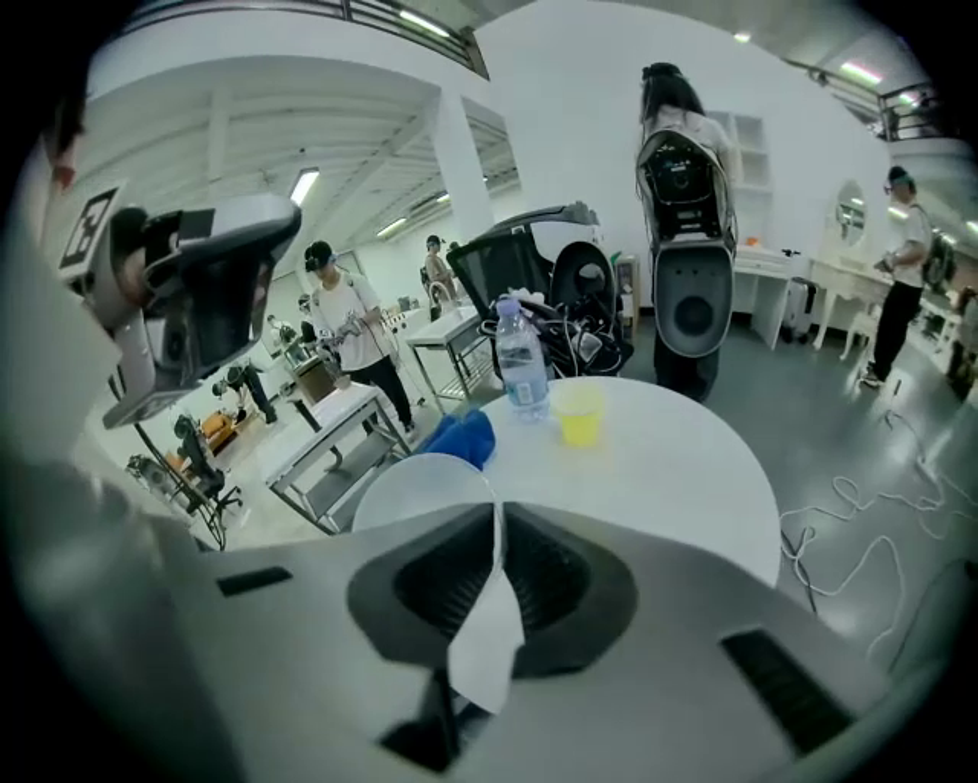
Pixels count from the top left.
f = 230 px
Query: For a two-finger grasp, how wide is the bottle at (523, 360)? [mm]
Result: Roughly 62 millimetres.
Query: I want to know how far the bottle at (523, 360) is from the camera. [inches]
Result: Roughly 12.6 inches.
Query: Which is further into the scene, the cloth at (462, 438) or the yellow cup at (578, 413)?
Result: The cloth.
